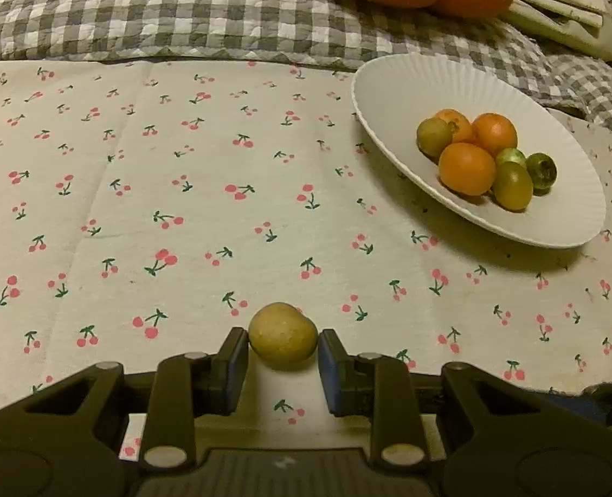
the depth at the spot at pixel column 0, row 180?
(a) 661 millimetres (b) 376 millimetres (c) 214 millimetres
Answer: c
Please compare the spot at pixel column 39, row 181 and the spot at pixel column 433, row 56 and say which is nearer to the camera.
(a) the spot at pixel column 39, row 181 (b) the spot at pixel column 433, row 56
Answer: a
Find the depth of the spot at pixel column 371, row 290.
(a) 311 millimetres (b) 145 millimetres (c) 99 millimetres (d) 212 millimetres
Answer: d
Where along the depth axis is the spot at pixel column 445, row 355, counting from the camera?
(a) 196 millimetres (b) 912 millimetres (c) 423 millimetres
Answer: a
I want to know how far the spot at pixel column 455, row 296 is from the camera.
(a) 221 millimetres (b) 106 millimetres
Answer: a
